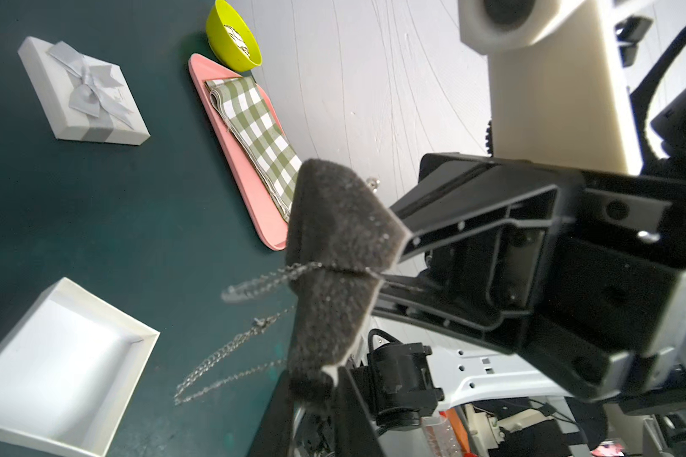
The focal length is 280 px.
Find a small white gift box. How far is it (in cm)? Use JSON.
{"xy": [79, 84], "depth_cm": 23.6}
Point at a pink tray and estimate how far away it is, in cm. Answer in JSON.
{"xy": [271, 225], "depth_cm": 44.7}
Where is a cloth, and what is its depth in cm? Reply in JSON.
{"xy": [237, 100], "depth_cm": 47.5}
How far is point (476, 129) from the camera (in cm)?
55.6
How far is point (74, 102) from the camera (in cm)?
22.5
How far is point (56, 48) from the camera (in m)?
0.228
